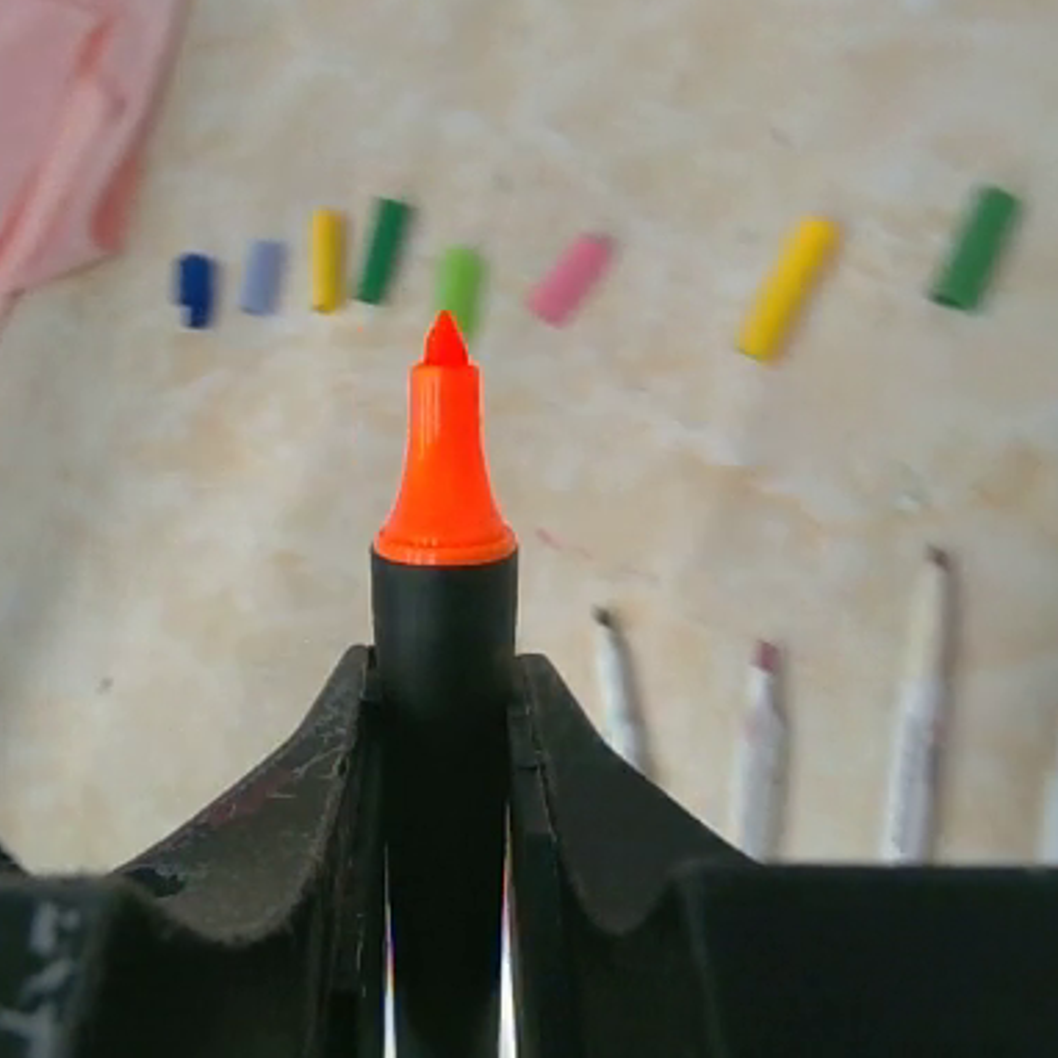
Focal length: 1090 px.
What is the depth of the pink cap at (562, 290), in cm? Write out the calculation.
Real size ≈ 3.3 cm
Opposite edges: (539, 318), (606, 240)
Size in pixels = √((606 - 539)² + (318 - 240)²) = 103 px
Distance from the camera = focal length × real size / size in pixels = 1090 × 3.3 / 103 = 34.9 cm
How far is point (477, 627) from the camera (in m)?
0.117
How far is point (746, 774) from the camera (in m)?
0.283
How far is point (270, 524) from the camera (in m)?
0.433
